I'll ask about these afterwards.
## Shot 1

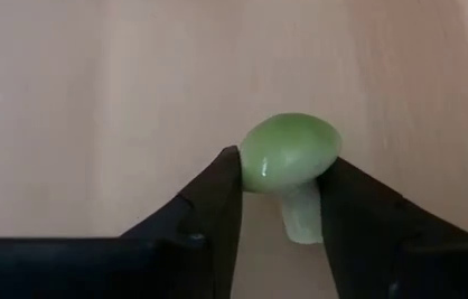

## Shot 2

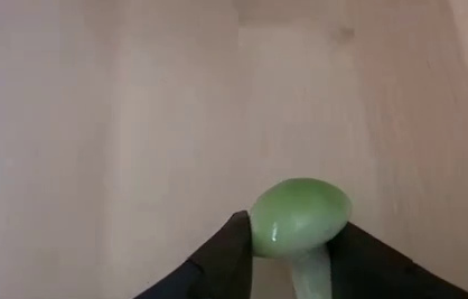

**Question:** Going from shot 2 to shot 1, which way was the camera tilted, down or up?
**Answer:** Down.

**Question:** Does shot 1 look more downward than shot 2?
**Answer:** Yes.

